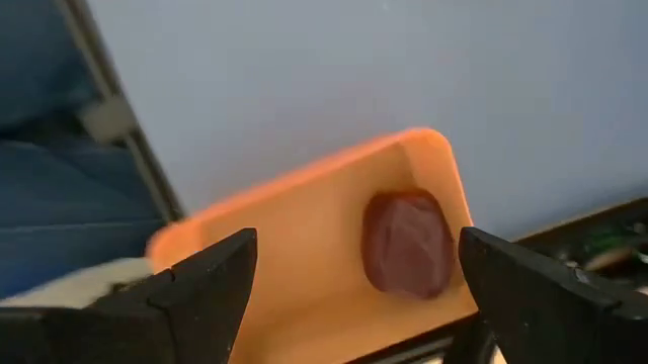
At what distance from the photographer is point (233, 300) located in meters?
0.084

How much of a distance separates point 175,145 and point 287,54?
117 mm

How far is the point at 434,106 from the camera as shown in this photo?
0.859 ft

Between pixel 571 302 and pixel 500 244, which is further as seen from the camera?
pixel 500 244

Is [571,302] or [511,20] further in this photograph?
[511,20]

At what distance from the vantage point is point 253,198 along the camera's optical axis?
22.2 centimetres

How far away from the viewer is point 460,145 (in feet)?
0.893

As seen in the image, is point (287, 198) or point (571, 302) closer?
point (571, 302)

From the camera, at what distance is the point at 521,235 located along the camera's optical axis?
0.971ft

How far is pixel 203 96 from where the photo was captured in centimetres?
25.4

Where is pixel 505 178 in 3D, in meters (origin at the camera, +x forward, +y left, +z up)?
(0.281, -0.157, 0.003)

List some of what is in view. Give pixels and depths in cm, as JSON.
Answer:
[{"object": "dark-red fruit", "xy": [407, 245], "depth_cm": 23.4}, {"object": "orange tray", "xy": [304, 254], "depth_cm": 28.5}]

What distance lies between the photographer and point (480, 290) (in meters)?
0.093

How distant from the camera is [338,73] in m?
0.253

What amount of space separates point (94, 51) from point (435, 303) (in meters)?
0.324

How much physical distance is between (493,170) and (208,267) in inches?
10.63

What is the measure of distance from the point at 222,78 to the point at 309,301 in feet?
0.656

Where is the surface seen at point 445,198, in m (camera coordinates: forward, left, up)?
(0.220, -0.082, -0.011)
